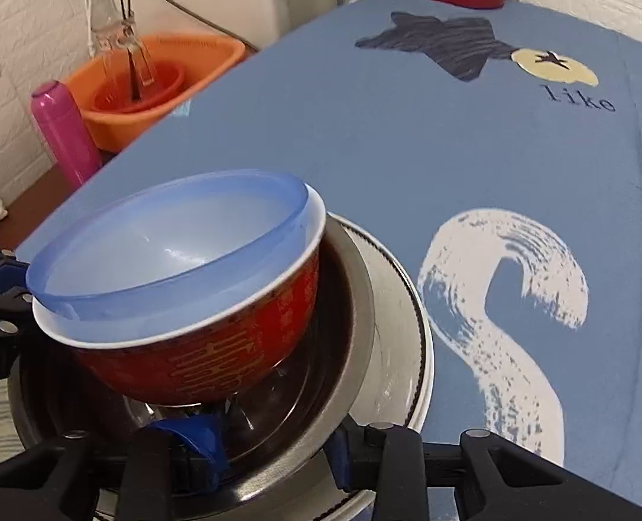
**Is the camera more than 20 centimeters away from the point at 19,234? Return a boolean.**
true

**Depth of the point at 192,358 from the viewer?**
9.3 centimeters

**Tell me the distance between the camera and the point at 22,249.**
29.2 centimeters

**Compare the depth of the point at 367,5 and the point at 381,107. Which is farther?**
the point at 367,5

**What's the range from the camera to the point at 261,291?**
9.5 centimeters

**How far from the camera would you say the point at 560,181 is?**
29.0 centimeters

